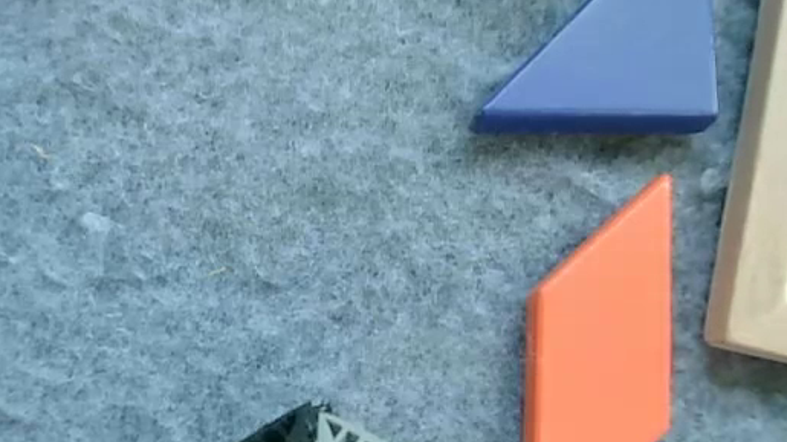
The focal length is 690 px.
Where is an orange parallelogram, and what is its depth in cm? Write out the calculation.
Pixel: (599, 361)
Opposite edges: (526, 361), (671, 361)
Apparent size = 671 - 526 = 145 px
Actual size ≈ 2.6 cm
Depth = focal length × actual size / apparent size = 690 × 2.6 / 145 = 12.4 cm
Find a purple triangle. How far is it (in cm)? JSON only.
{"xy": [630, 58], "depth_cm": 13.1}
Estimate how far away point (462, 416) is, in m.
0.134
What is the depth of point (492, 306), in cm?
13.6
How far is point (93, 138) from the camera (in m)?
0.139
